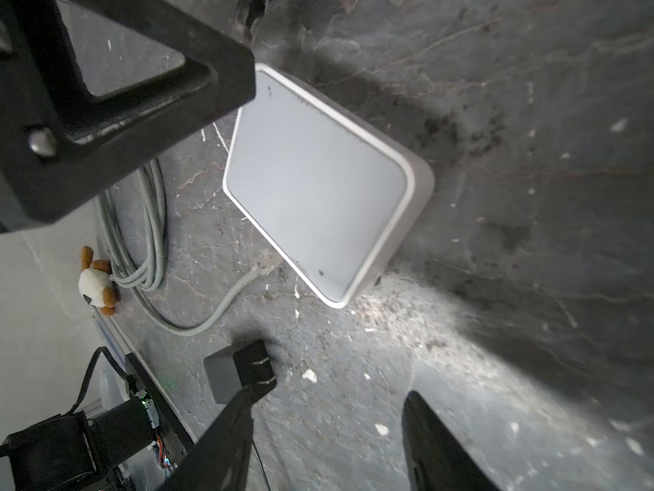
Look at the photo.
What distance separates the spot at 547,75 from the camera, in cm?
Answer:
Roughly 8.4 cm from the viewpoint.
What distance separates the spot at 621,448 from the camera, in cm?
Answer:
Roughly 8.7 cm from the viewpoint.
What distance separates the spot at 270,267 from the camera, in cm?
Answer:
Roughly 18.5 cm from the viewpoint.
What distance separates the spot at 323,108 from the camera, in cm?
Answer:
Roughly 11.1 cm from the viewpoint.
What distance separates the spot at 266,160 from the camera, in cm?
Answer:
Roughly 13.8 cm from the viewpoint.
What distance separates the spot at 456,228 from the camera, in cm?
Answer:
Roughly 10.8 cm from the viewpoint.
